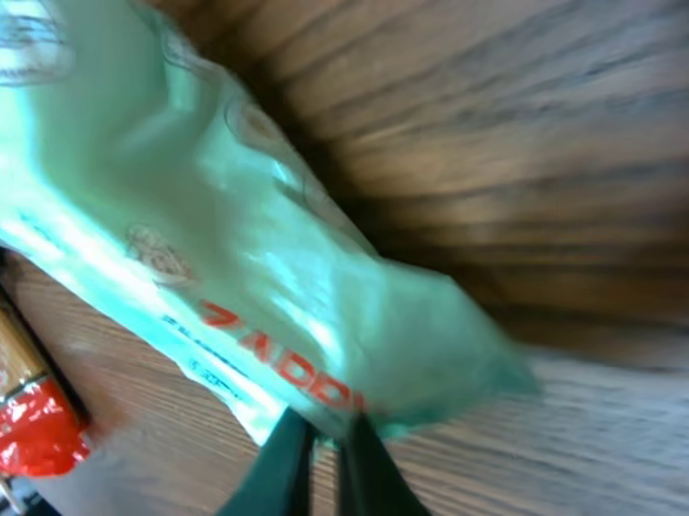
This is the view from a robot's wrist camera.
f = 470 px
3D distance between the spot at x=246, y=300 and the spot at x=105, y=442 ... 305 mm
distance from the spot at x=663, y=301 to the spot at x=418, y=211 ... 43 mm
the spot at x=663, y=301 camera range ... 74 mm
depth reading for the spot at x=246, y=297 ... 83 mm
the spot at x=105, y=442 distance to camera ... 318 mm
